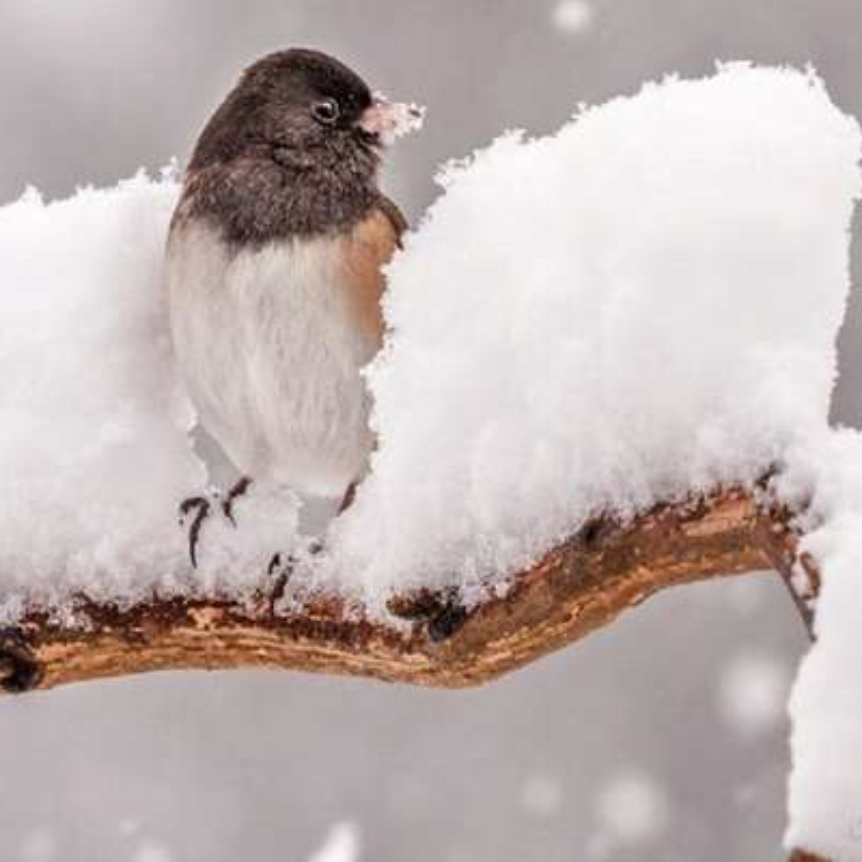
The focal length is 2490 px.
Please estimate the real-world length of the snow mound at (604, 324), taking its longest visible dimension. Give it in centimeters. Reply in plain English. Roughly 15.3 cm at its longest.
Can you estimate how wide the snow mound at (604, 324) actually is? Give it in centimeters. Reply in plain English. 9.7 cm
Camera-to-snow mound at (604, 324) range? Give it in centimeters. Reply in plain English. I'd estimate 55.4 cm.
